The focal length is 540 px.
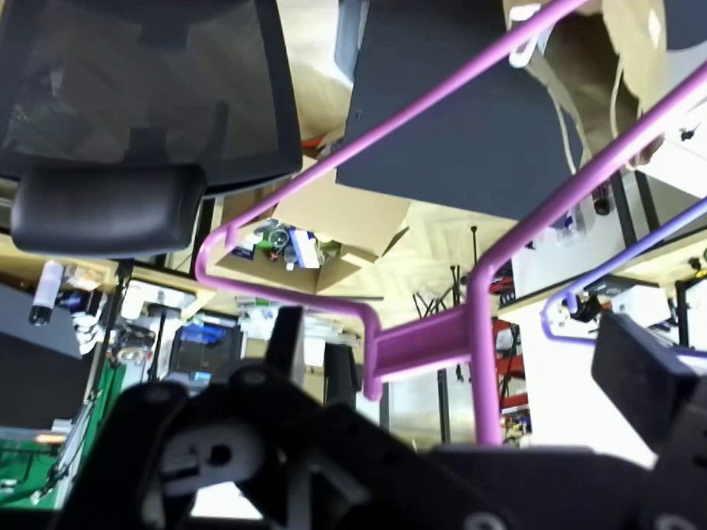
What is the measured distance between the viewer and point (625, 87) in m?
0.61

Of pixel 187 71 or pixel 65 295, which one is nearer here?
pixel 187 71

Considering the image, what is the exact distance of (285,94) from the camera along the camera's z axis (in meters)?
0.93

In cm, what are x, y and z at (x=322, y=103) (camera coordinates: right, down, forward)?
(-12.8, -66.2, 221.3)

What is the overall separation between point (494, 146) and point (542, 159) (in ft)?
0.30

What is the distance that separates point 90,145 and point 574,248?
2.08 meters

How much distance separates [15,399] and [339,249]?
166.1cm

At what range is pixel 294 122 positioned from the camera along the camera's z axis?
3.004 feet

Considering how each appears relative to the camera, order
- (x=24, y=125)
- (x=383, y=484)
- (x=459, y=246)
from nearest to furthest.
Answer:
(x=383, y=484)
(x=24, y=125)
(x=459, y=246)

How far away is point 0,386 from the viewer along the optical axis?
2.46 metres

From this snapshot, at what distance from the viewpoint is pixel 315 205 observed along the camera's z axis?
210.5 centimetres

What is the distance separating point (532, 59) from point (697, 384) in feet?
1.87

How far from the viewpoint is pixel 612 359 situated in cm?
15.1

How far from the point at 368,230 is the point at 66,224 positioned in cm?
153.9

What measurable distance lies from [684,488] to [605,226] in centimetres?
244.0

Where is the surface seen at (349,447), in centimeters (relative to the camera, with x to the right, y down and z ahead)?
(-0.1, 2.9, 8.7)

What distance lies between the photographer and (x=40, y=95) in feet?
2.90

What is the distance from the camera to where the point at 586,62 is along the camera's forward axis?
2.424 feet

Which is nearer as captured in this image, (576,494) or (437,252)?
(576,494)

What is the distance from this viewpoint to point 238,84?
0.93 m

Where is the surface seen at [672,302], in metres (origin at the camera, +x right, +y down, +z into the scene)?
(1.122, 0.131, 1.912)

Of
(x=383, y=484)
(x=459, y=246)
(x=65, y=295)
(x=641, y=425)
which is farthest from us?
(x=459, y=246)

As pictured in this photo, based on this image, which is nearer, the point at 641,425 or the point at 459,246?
the point at 641,425
